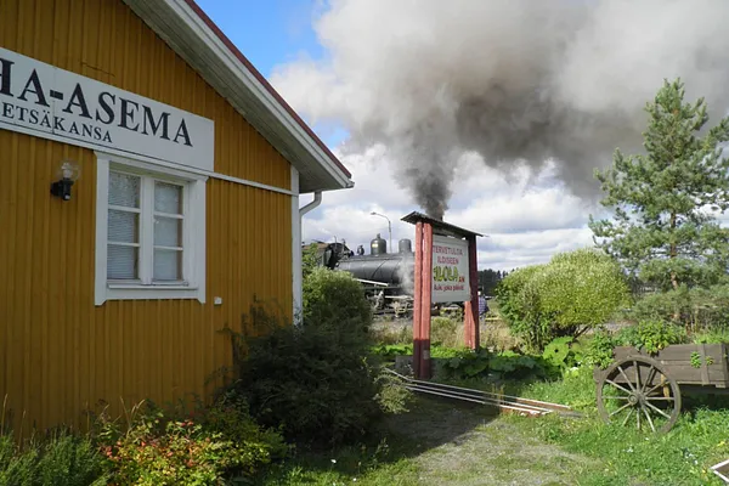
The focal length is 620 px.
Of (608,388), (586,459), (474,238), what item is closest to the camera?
(586,459)

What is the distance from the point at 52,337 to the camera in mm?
5527

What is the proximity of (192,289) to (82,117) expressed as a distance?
2127 mm

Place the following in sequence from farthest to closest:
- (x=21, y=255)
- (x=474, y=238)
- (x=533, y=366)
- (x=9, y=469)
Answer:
1. (x=474, y=238)
2. (x=533, y=366)
3. (x=21, y=255)
4. (x=9, y=469)

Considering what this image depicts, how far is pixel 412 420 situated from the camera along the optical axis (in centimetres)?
833

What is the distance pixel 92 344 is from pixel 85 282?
594 mm

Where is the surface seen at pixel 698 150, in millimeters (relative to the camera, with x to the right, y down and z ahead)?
(7130, -1987, 13172)

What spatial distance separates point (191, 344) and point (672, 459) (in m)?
5.12

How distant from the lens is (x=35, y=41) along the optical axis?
5609 millimetres

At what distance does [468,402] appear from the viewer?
9.32 meters

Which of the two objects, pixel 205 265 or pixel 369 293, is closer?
pixel 205 265

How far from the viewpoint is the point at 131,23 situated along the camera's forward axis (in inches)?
256

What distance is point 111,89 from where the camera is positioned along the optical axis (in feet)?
20.5

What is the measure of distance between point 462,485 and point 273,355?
247 centimetres

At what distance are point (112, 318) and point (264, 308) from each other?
2.10m

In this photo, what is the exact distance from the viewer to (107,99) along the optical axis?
6.19 meters

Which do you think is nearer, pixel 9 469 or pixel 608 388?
pixel 9 469

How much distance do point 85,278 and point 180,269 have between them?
50.5 inches

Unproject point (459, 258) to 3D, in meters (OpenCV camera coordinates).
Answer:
(1.92, 0.31, 12.38)

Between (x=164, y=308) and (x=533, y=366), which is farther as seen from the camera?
(x=533, y=366)

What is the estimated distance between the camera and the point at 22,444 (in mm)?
5242

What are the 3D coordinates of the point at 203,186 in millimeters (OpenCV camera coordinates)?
(-1850, -649, 7082)

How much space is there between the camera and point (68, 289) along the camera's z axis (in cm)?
568
